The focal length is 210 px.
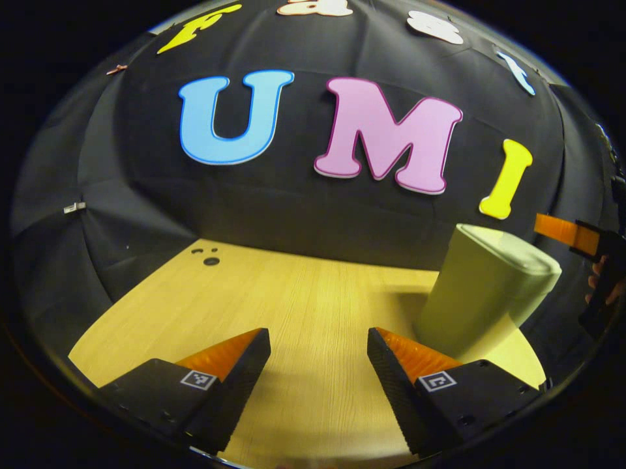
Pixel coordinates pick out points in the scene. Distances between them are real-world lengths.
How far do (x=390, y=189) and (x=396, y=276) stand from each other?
0.336 m

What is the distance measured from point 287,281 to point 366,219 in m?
0.300

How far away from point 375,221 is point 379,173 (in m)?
0.157

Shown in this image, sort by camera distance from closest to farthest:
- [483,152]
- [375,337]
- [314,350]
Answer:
[375,337], [314,350], [483,152]

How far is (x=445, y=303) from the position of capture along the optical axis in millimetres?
311

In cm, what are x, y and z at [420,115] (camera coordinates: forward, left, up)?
(39.6, -26.6, 34.4)

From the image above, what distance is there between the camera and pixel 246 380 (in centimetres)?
9.1

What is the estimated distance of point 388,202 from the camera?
53.7 centimetres

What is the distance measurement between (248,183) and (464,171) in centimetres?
60.8

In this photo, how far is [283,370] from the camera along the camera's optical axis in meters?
0.296

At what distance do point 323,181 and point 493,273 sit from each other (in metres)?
0.448

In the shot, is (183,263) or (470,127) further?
(183,263)

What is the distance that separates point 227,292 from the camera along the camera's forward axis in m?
0.489

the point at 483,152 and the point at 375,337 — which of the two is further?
the point at 483,152

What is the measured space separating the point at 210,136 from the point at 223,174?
135 millimetres

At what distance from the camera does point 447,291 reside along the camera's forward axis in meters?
0.317

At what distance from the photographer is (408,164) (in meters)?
0.469

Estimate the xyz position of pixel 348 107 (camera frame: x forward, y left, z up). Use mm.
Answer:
(414, -83, 351)

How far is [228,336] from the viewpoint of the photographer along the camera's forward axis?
352 mm

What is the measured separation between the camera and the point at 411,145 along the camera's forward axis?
43.9cm

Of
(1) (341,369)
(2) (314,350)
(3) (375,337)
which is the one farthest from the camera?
(2) (314,350)

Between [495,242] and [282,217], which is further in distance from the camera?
[282,217]

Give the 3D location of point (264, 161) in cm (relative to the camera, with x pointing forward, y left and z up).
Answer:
(50.9, 12.8, 21.7)
